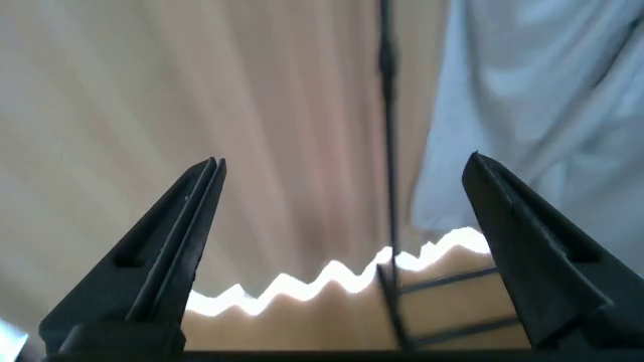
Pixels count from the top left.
Along the optical axis, the point at (298, 300) is offset behind the point at (240, 22) by 57.6 cm.
The depth of the point at (27, 19) is 56.1 cm.
Measured from the camera, the closer of the point at (536, 95) and the point at (420, 109) is the point at (536, 95).
Looking through the camera, the point at (375, 127) is about 80.9 cm away.
As the crow flies, the point at (240, 22) to the point at (119, 33) is 22.3 cm.
In this image, the depth of the point at (119, 33) is roughly 58.7 cm.
The real-world distance between the point at (298, 300) and the point at (536, 95) is approximately 92.0 cm.
